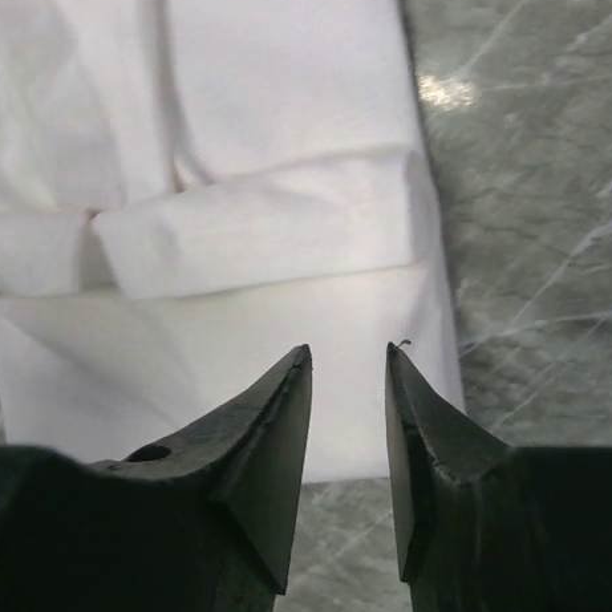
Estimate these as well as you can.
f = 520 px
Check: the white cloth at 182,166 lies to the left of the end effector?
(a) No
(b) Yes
b
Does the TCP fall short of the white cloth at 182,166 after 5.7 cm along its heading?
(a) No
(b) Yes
b
